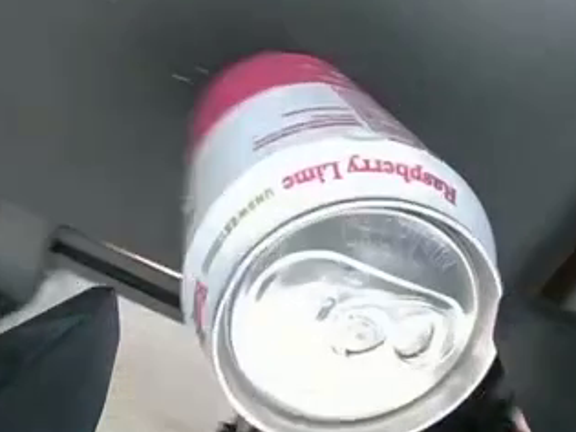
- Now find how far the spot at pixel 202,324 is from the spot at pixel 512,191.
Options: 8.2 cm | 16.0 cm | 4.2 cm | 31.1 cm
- 16.0 cm
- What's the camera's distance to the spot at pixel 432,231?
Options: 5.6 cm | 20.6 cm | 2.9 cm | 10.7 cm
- 10.7 cm
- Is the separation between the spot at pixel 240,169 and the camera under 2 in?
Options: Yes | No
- No
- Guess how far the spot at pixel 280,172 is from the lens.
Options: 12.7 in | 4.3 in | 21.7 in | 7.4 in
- 4.3 in
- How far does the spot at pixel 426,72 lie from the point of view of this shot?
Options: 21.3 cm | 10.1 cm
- 21.3 cm
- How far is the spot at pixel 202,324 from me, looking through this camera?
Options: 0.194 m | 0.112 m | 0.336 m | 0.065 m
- 0.112 m
